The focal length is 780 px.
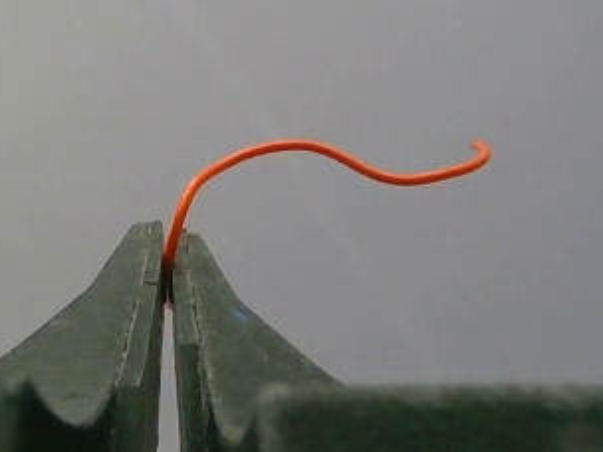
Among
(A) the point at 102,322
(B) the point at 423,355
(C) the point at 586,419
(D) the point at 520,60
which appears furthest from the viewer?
(B) the point at 423,355

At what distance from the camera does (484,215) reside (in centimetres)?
49.9

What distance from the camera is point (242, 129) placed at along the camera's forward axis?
51.1cm

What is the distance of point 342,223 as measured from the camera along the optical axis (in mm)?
511

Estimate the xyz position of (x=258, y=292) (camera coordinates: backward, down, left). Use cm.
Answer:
(-52.5, 4.3, 2.9)

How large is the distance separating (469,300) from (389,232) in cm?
6.3

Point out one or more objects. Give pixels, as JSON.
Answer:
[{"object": "red cable", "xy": [322, 149]}]

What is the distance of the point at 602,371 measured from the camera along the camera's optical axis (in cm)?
50.3

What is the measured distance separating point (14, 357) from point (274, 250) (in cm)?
43.7

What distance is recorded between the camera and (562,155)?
48.9cm

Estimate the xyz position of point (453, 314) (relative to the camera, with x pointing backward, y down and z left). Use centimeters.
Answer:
(-51.0, 5.3, -9.2)

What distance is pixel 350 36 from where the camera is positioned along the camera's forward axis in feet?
1.621

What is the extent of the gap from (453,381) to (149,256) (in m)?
0.422

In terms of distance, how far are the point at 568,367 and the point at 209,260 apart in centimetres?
42.6

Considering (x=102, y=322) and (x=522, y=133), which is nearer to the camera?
(x=102, y=322)

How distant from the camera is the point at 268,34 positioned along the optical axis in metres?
0.500

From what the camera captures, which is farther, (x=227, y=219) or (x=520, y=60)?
(x=227, y=219)

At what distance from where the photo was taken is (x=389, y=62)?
19.41 inches
